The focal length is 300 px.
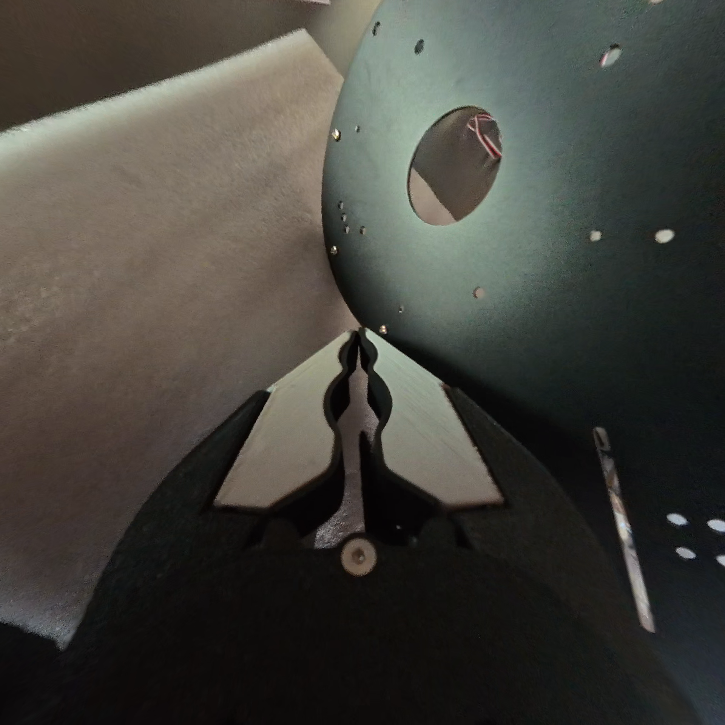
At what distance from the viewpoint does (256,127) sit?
6.56 inches

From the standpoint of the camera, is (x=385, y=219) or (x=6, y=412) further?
(x=385, y=219)

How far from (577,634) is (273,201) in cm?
18.9

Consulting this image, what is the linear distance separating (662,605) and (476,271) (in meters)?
0.12

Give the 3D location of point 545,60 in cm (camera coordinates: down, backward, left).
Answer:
(-9.2, -9.3, -5.6)

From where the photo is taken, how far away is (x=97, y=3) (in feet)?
0.45

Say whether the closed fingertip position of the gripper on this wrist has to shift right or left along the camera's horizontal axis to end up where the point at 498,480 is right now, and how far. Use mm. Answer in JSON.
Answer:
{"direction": "right", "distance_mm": 31}

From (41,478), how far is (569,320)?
171mm

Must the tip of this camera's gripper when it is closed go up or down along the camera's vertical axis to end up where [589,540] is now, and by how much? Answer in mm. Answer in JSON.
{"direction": "down", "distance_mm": 49}

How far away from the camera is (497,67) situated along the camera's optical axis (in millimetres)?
101

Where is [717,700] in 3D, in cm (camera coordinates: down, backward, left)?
(9.9, -8.9, -10.4)

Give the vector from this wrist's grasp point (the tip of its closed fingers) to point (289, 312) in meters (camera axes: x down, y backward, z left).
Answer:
(-0.010, 0.000, 0.036)

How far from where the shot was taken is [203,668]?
0.04 meters

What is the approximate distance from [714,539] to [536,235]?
0.10m

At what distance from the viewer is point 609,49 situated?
0.08m

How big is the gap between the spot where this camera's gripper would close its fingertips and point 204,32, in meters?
0.19

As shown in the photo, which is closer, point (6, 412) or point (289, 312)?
point (6, 412)

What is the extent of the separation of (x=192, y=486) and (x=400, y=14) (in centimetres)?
18.3

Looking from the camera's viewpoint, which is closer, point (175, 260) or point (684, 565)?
point (684, 565)

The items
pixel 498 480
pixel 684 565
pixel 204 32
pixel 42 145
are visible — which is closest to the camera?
pixel 498 480

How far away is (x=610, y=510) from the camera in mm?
100

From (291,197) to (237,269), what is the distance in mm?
59

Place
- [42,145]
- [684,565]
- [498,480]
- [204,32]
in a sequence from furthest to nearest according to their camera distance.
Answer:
[204,32] → [42,145] → [684,565] → [498,480]

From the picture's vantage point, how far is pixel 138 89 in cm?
13.8

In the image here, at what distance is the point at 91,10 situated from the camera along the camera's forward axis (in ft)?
0.44

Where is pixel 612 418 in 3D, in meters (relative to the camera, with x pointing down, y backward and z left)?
(0.018, -0.096, -0.079)

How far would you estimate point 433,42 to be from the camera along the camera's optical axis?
0.12 m
